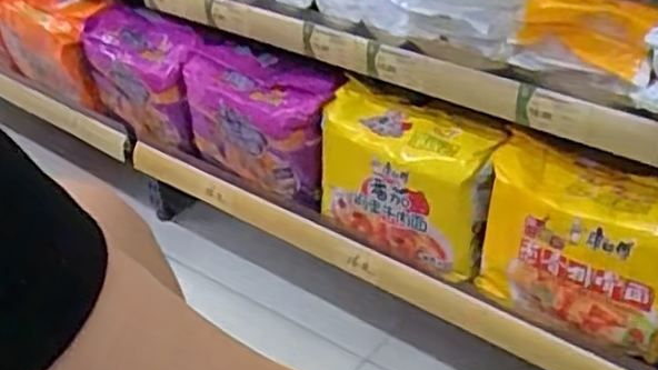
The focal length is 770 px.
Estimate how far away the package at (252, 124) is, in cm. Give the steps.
Edge pixels: (207, 39), (317, 208)
Actual size ≈ 24.1 cm
Size in the image = √((317 - 207)² + (208 - 39)²) = 202 px
Distance from the camera = focal length × actual size / size in the image = 770 × 24.1 / 202 = 91.9 cm
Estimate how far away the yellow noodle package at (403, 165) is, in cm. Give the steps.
Edge pixels: (322, 148), (488, 202)
Actual size ≈ 19.1 cm
Size in the image = √((488 - 322)² + (202 - 148)²) = 175 px
Distance from the camera = focal length × actual size / size in the image = 770 × 19.1 / 175 = 84.0 cm
